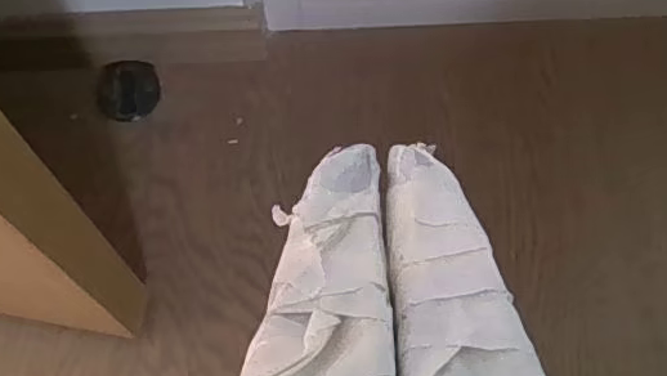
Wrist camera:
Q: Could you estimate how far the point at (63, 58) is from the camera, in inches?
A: 32.2 inches
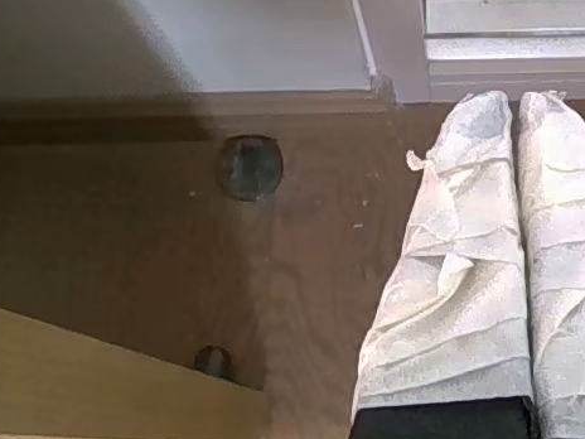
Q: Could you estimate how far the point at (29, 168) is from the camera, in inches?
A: 33.0 inches
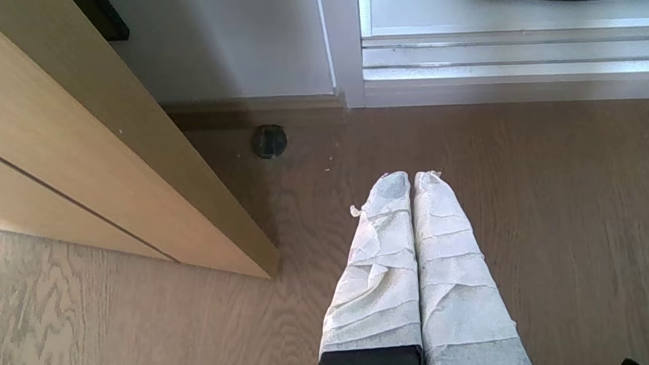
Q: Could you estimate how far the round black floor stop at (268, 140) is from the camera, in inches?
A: 33.0 inches
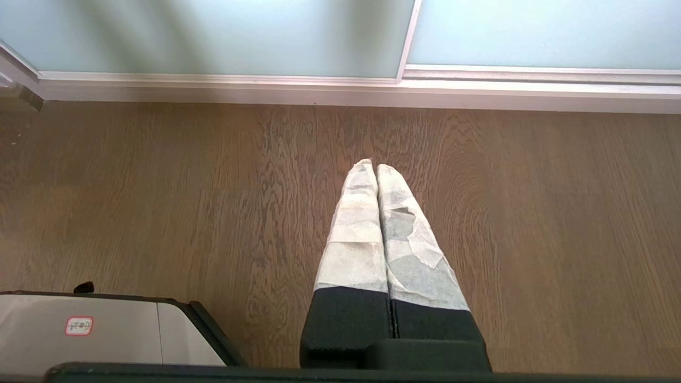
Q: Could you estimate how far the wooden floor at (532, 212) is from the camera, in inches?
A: 30.3 inches
